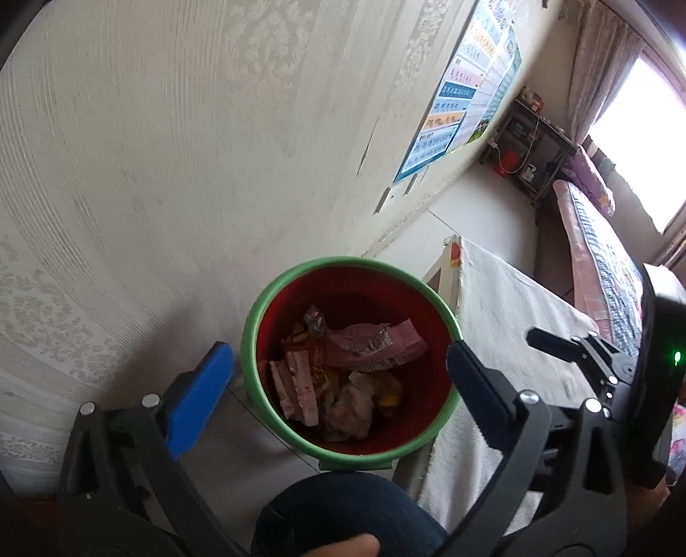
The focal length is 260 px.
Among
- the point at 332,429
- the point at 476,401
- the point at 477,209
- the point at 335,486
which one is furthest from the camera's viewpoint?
the point at 477,209

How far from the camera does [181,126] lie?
0.144m

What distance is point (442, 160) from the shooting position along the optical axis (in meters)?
0.889

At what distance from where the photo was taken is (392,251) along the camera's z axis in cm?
104.1

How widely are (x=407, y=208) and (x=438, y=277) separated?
1.753ft

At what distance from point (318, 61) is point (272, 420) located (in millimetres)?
334

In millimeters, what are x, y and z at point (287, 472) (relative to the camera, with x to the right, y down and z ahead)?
(-139, 516, 514)

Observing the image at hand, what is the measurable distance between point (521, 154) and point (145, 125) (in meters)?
2.619

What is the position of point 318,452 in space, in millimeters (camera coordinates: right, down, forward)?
(-21, 165, 197)

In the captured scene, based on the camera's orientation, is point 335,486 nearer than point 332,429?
Yes

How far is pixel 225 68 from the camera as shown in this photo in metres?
0.134

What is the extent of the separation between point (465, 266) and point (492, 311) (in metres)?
0.091

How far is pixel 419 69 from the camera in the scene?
1.036 feet

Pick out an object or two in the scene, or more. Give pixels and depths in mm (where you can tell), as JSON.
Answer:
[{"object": "bright window", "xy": [643, 129]}, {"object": "bed", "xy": [600, 249]}, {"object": "cream wall", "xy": [180, 142], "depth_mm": 153}, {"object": "pale pink-and-white packet", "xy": [300, 386], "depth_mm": 329}, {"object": "trash bin", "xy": [253, 326], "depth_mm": 244}, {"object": "crumpled pink wrapper", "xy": [373, 343], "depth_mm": 333}]

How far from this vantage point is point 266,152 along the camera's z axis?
237 mm

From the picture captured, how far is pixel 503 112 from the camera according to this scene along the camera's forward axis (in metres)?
1.506

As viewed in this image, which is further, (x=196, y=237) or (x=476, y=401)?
(x=196, y=237)

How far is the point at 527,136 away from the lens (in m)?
1.727
